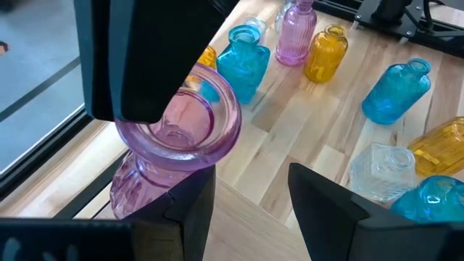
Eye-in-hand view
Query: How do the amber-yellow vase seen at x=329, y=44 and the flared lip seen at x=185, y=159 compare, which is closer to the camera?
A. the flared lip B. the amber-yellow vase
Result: A
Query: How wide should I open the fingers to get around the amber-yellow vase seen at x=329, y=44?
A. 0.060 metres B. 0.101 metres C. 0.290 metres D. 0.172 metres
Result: A
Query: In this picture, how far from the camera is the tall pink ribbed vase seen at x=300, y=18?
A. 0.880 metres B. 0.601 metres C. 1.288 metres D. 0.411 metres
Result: D
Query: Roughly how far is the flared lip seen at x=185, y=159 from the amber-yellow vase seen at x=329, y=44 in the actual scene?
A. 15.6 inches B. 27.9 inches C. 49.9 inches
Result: A
